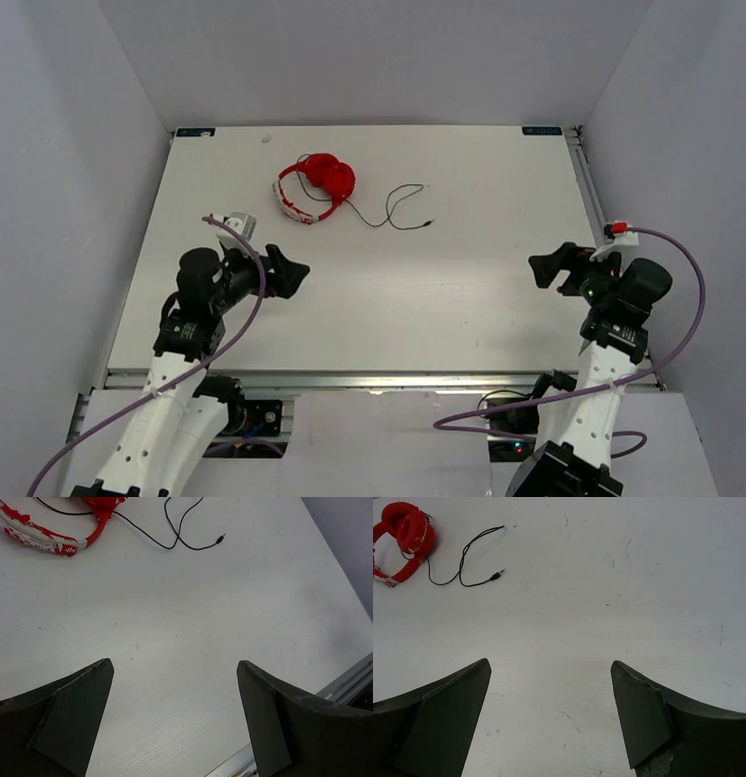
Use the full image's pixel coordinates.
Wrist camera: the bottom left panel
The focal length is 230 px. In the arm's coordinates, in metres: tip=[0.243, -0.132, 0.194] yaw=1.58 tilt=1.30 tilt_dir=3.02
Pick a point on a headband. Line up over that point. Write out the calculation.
Headband: at (41, 539)
Spot straight below the gripper: (121, 698)
Gap right in the picture ~ -0.128 m
Gap up in the picture ~ 0.186 m
Picture right, in the arm's axes = (cos(yaw), sin(yaw)) = (cos(1.58), sin(1.58)) = (-0.009, 1.000)
Picture up, in the arm's axes = (-sin(yaw), cos(yaw)) = (-1.000, -0.009)
Move = gap right * picture right + gap up * picture up = -0.128 * (-0.009, 1.000) + 0.186 * (-1.000, -0.009) = (-0.185, -0.130) m
Goal = tip + move = (0.243, -0.132) + (-0.185, -0.130) = (0.058, -0.262) m
Length of the move = sqrt((-0.185)**2 + (-0.130)**2) = 0.226 m
Lined up before the move (within 0.02 m)? 0.226 >= 0.02, so no
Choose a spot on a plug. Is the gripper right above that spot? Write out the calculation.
Plug: at (220, 538)
Spot straight below the gripper: (121, 698)
Gap right in the picture ~ 0.164 m
Gap up in the picture ~ 0.331 m
Picture right, in the arm's axes = (cos(yaw), sin(yaw)) = (cos(1.58), sin(1.58)) = (-0.009, 1.000)
Picture up, in the arm's axes = (-sin(yaw), cos(yaw)) = (-1.000, -0.009)
Move = gap right * picture right + gap up * picture up = 0.164 * (-0.009, 1.000) + 0.331 * (-1.000, -0.009) = (-0.332, 0.161) m
Goal = tip + move = (0.243, -0.132) + (-0.332, 0.161) = (-0.089, 0.029) m
Length of the move = sqrt((-0.332)**2 + 0.161**2) = 0.369 m
Lined up (within 0.02 m)? 0.369 >= 0.02, so no
